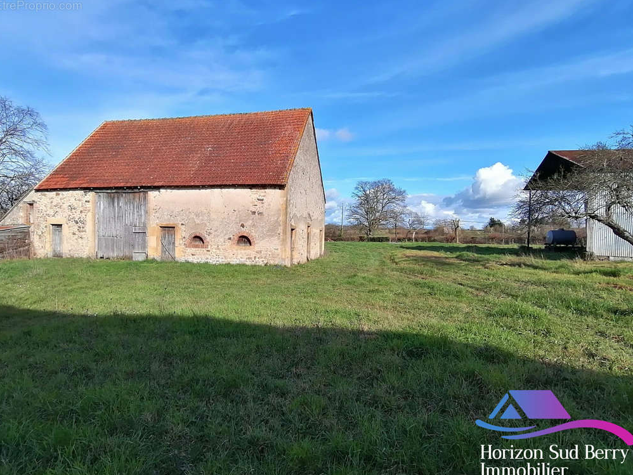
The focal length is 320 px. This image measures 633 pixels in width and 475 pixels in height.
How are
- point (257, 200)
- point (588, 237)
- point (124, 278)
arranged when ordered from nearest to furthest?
1. point (124, 278)
2. point (257, 200)
3. point (588, 237)

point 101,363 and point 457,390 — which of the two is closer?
point 457,390

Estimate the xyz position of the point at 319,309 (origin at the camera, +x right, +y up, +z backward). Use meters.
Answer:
(0.05, -1.45, -6.45)

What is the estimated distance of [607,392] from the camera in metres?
3.12

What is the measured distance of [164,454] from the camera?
90.2 inches

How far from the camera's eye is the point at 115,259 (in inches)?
584

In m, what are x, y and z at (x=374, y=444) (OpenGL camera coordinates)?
(0.43, -1.54, -2.40)

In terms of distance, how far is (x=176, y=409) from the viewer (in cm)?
282

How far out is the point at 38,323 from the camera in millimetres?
5870

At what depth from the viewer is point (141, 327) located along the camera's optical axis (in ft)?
17.2

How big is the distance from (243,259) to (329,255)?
721 cm

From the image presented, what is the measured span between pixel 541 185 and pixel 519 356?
44.9 ft

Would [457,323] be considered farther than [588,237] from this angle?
No

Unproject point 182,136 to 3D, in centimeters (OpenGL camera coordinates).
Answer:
(-706, 533, -1681)

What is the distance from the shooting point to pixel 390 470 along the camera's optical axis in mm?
2139

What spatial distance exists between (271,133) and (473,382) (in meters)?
14.6

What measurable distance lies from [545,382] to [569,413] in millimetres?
606

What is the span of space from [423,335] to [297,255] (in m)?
10.7

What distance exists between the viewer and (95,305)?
691 centimetres

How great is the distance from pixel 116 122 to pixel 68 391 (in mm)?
19726

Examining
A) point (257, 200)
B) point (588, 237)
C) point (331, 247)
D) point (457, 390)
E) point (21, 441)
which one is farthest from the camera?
point (331, 247)

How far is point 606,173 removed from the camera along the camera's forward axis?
12.6m
